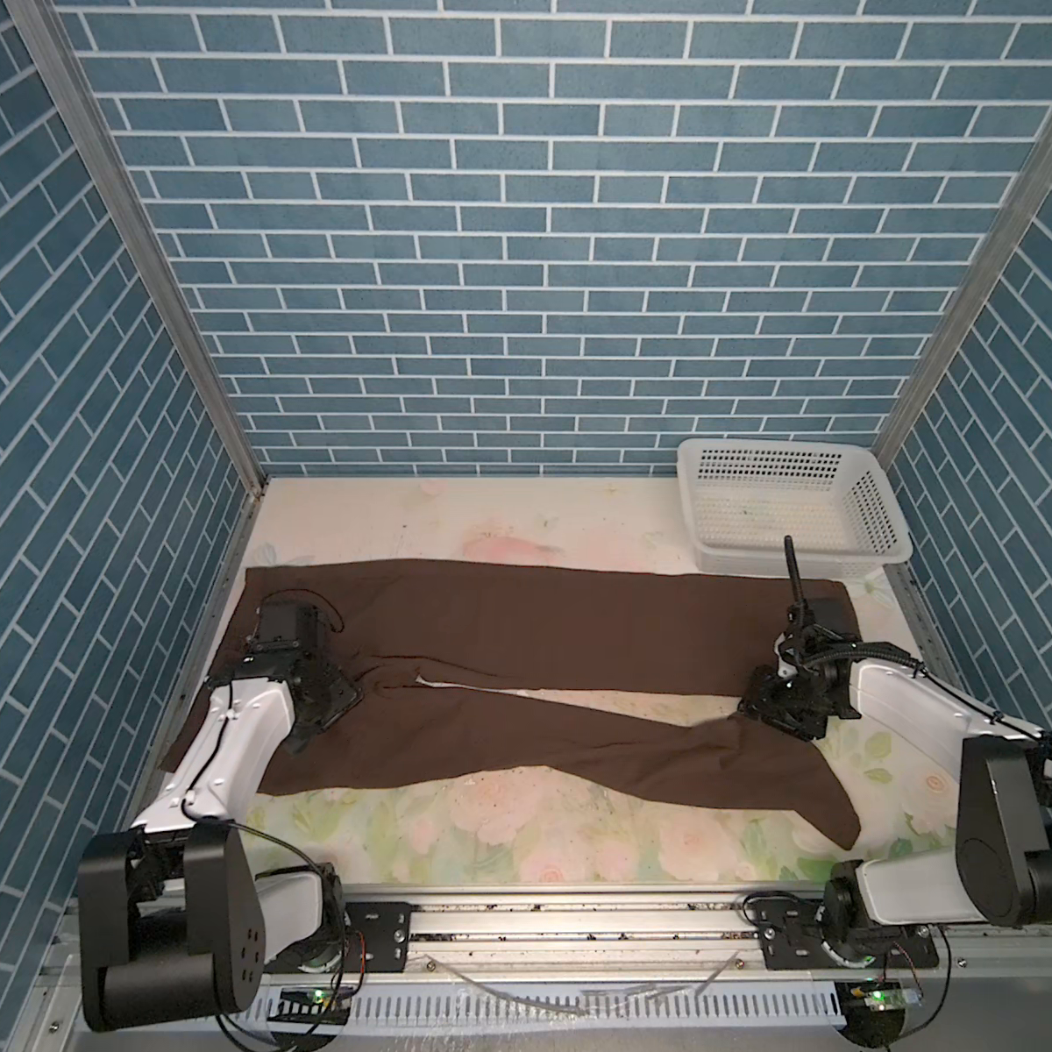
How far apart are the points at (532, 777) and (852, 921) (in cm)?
40.1
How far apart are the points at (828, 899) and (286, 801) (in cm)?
66.7
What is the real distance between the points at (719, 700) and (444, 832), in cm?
42.4
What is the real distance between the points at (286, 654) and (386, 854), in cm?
34.2
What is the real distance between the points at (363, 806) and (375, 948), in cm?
16.6
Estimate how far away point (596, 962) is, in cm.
74.4
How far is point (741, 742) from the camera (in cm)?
87.6
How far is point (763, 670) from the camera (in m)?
0.84
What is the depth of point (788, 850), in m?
0.82
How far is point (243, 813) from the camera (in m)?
0.49
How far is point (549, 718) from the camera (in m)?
0.94
